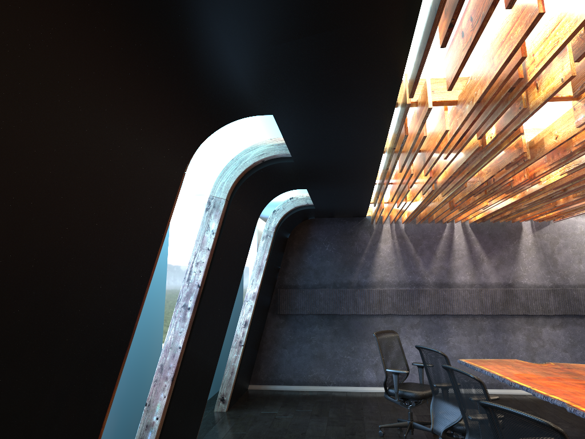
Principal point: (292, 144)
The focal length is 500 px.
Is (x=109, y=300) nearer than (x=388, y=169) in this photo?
Yes

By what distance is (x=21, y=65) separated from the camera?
72.2 inches

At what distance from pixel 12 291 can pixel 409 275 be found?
26.7 feet

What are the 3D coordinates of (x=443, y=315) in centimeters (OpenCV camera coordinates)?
(272, 309, 903)

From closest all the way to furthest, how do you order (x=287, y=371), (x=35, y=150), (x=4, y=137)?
(x=4, y=137) → (x=35, y=150) → (x=287, y=371)

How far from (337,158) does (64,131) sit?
10.2 feet

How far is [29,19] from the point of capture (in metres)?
1.79

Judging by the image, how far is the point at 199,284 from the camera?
4.75m

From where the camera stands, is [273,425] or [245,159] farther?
[273,425]

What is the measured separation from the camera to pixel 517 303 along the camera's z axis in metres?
8.93

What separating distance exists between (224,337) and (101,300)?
3.63 meters

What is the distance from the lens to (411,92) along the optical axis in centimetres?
292

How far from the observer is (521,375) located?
5.77m

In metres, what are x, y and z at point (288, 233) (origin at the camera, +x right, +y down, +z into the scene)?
(-0.08, 1.68, 9.45)

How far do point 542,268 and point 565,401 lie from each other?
16.5 ft

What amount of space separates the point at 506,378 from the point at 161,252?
14.2ft

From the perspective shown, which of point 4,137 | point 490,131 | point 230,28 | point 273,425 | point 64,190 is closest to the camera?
point 4,137

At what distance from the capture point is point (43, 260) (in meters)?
2.22

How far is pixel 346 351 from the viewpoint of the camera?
29.7ft

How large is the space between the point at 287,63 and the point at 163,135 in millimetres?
913

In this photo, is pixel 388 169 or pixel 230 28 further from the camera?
pixel 388 169

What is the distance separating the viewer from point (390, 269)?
30.6 feet

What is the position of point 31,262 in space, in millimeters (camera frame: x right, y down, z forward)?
(-1117, 503, 2141)
